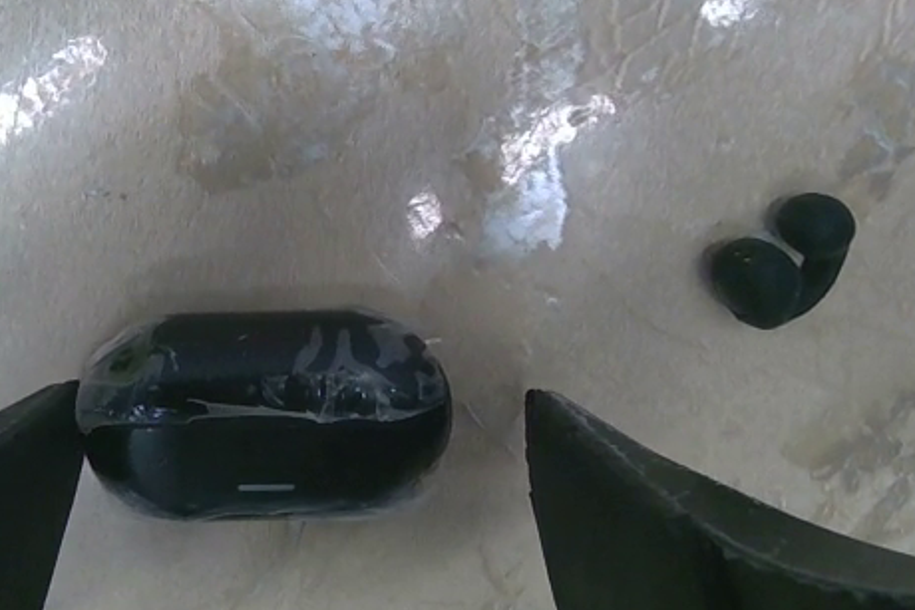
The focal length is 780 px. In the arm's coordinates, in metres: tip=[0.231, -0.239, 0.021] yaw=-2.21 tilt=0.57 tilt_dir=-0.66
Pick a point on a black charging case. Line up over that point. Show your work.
Black charging case: at (209, 414)
Going straight down, the gripper lands at: (301, 400)
Offset right in the image ≈ -0.015 m
Offset up in the image ≈ 0.005 m
Image right, in the arm's axes = (cos(yaw), sin(yaw)) = (cos(-2.21), sin(-2.21)) = (-0.597, -0.803)
Image up, in the arm's axes = (-sin(yaw), cos(yaw)) = (0.803, -0.597)
Move = offset right · image right + offset up · image up = -0.015 · (-0.597, -0.803) + 0.005 · (0.803, -0.597) = (0.013, 0.009) m
New position = tip + move = (0.231, -0.239) + (0.013, 0.009) = (0.244, -0.230) m
Length of the move = √(0.013² + 0.009²) = 0.016 m
Lined up before moving (within 0.02 m)? 0.016 < 0.02, so yes
